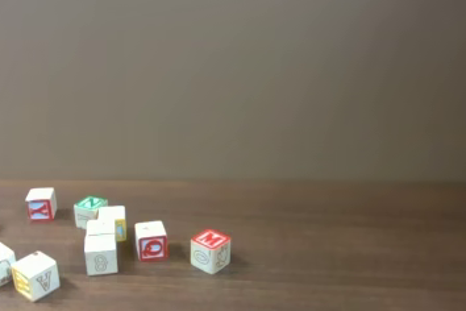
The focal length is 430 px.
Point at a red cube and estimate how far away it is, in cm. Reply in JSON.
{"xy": [211, 251], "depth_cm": 41.5}
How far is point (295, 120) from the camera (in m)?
0.593
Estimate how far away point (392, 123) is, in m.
0.591
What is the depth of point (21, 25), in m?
0.545
